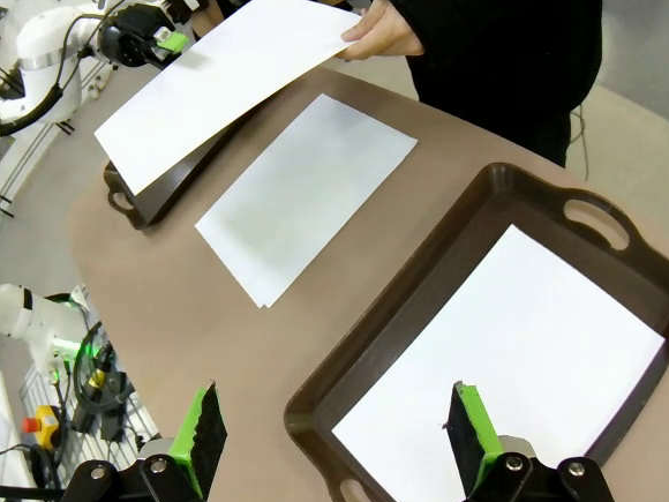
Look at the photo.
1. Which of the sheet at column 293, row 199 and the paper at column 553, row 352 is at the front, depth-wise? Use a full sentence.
Weighing the sheet at column 293, row 199 against the paper at column 553, row 352 for camera distance, the nearer is the paper.
